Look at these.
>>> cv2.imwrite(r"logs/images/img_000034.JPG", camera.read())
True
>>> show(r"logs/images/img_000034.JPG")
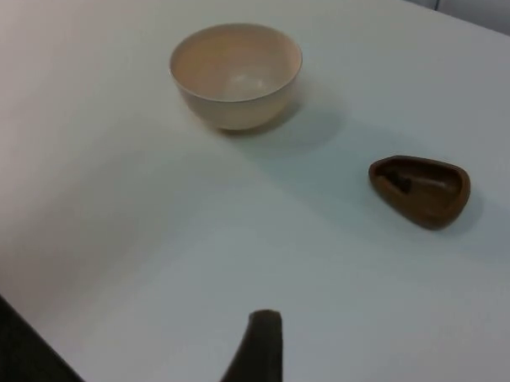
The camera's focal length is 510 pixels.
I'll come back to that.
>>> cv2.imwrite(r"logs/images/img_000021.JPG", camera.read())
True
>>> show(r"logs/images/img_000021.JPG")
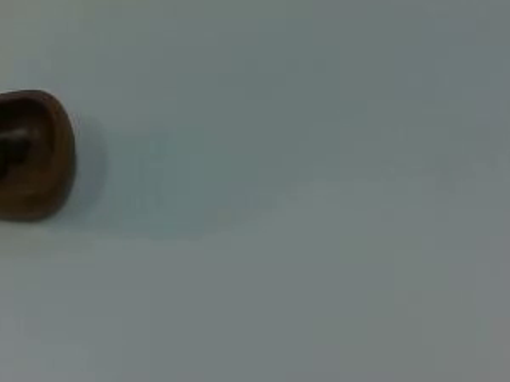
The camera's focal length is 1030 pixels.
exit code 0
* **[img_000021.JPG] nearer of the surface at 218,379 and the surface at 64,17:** The surface at 218,379.
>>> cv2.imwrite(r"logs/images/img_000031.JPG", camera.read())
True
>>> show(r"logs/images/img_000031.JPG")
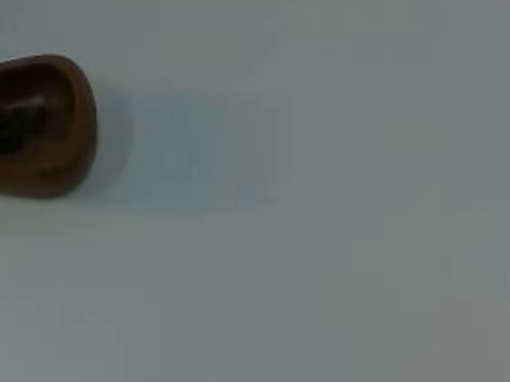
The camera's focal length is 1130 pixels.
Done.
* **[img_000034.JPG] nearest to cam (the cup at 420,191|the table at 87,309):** The table.
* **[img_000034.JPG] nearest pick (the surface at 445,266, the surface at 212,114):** The surface at 445,266.
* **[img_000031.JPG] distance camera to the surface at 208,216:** 49.9 centimetres.
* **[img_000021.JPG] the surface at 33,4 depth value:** 61.2 centimetres.
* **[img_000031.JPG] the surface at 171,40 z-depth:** 57.4 centimetres.
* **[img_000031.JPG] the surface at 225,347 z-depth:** 45.6 centimetres.
